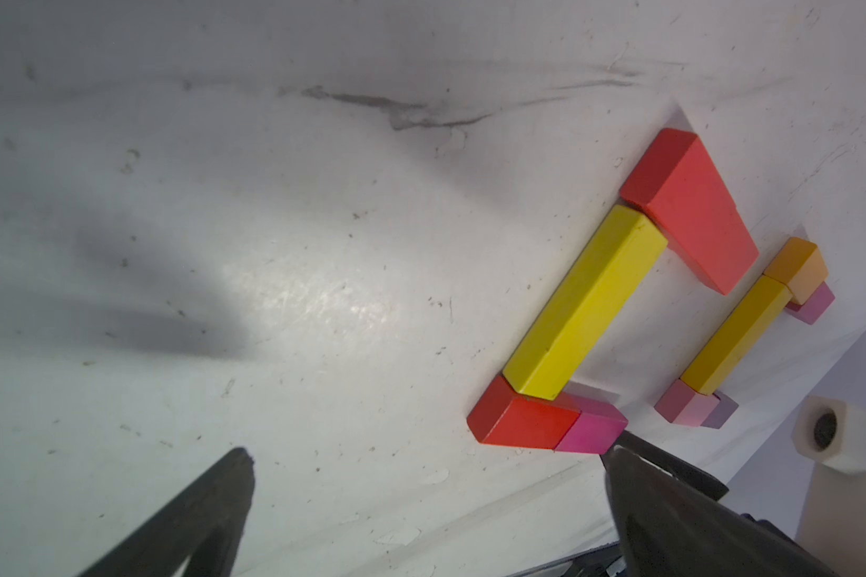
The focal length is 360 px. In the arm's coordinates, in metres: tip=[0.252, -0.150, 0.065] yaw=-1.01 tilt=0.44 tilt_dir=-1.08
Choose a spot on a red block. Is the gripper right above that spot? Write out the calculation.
Red block: at (675, 187)
Spot straight below the gripper: (379, 349)
Offset right in the image ≈ 0.121 m
Offset up in the image ≈ 0.048 m
Image right, in the arm's axes = (cos(yaw), sin(yaw)) = (cos(-1.01), sin(-1.01)) = (0.532, -0.847)
Image up, in the arm's axes = (-sin(yaw), cos(yaw)) = (0.847, 0.532)
Move = offset right × image right + offset up × image up = 0.121 × (0.532, -0.847) + 0.048 × (0.847, 0.532) = (0.105, -0.077) m
Goal = tip + move = (0.252, -0.150) + (0.105, -0.077) = (0.357, -0.227) m
Length of the move = √(0.105² + (-0.077)²) = 0.130 m
Lined up (within 0.02 m)? 0.130 ≥ 0.02, so no
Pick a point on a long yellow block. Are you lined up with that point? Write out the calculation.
Long yellow block: at (766, 299)
Spot straight below the gripper: (379, 349)
Offset right in the image ≈ 0.272 m
Offset up in the image ≈ -0.048 m (measured in the arm's xy plane; from this camera angle, the point appears above the landing spot)
Image right, in the arm's axes = (cos(yaw), sin(yaw)) = (cos(-1.01), sin(-1.01)) = (0.532, -0.847)
Image up, in the arm's axes = (-sin(yaw), cos(yaw)) = (0.847, 0.532)
Move = offset right × image right + offset up × image up = 0.272 × (0.532, -0.847) + (-0.048) × (0.847, 0.532) = (0.104, -0.256) m
Goal = tip + move = (0.252, -0.150) + (0.104, -0.256) = (0.356, -0.406) m
Length of the move = √(0.104² + (-0.256)²) = 0.276 m
Lined up (within 0.02 m)? 0.276 ≥ 0.02, so no
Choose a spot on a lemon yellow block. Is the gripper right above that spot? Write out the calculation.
Lemon yellow block: at (619, 255)
Spot straight below the gripper: (379, 349)
Offset right in the image ≈ 0.100 m
Offset up in the image ≈ 0.024 m
Image right, in the arm's axes = (cos(yaw), sin(yaw)) = (cos(-1.01), sin(-1.01)) = (0.532, -0.847)
Image up, in the arm's axes = (-sin(yaw), cos(yaw)) = (0.847, 0.532)
Move = offset right × image right + offset up × image up = 0.100 × (0.532, -0.847) + 0.024 × (0.847, 0.532) = (0.074, -0.072) m
Goal = tip + move = (0.252, -0.150) + (0.074, -0.072) = (0.326, -0.222) m
Length of the move = √(0.074² + (-0.072)²) = 0.103 m
Lined up (within 0.02 m)? 0.103 ≥ 0.02, so no
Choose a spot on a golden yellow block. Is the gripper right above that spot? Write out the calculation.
Golden yellow block: at (798, 268)
Spot straight below the gripper: (379, 349)
Offset right in the image ≈ 0.285 m
Offset up in the image ≈ -0.027 m (measured in the arm's xy plane; from this camera angle, the point appears above the landing spot)
Image right, in the arm's axes = (cos(yaw), sin(yaw)) = (cos(-1.01), sin(-1.01)) = (0.532, -0.847)
Image up, in the arm's axes = (-sin(yaw), cos(yaw)) = (0.847, 0.532)
Move = offset right × image right + offset up × image up = 0.285 × (0.532, -0.847) + (-0.027) × (0.847, 0.532) = (0.129, -0.256) m
Goal = tip + move = (0.252, -0.150) + (0.129, -0.256) = (0.381, -0.406) m
Length of the move = √(0.129² + (-0.256)²) = 0.287 m
Lined up (within 0.02 m)? 0.287 ≥ 0.02, so no
